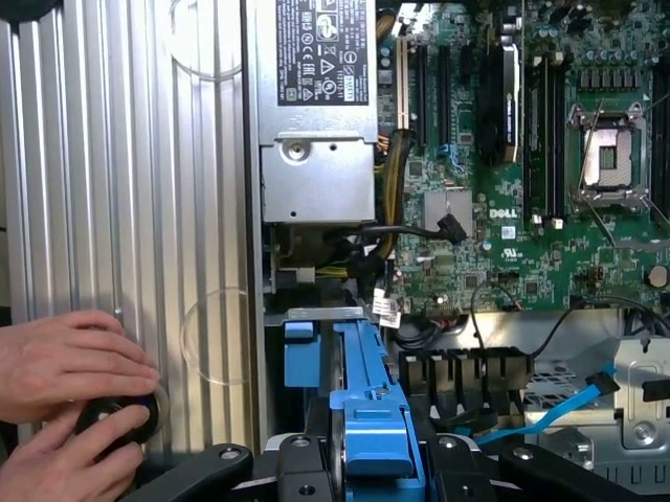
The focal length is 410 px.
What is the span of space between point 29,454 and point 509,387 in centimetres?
38.2

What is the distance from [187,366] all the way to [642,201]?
464 mm

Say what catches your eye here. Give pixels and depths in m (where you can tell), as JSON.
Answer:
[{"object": "disk", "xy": [361, 367]}, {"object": "power supply", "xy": [319, 104], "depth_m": 0.228}]

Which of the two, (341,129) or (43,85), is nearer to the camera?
(341,129)

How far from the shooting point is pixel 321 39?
0.226 metres

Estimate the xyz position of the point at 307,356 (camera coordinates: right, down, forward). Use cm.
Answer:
(-1.6, 6.0, 24.5)

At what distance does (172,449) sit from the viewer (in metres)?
0.407

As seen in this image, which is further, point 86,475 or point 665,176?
point 665,176

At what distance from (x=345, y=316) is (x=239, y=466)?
157mm

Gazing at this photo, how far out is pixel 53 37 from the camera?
38.6 centimetres

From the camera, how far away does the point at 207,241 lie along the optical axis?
40.1cm

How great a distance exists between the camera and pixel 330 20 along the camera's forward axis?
226 mm

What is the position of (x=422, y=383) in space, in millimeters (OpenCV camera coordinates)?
(67, 97, 313)

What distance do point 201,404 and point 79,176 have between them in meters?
0.252

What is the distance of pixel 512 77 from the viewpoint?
310 millimetres

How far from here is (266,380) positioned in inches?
9.13

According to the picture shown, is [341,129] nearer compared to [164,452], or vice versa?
[341,129]

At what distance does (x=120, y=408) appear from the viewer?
1.161 feet
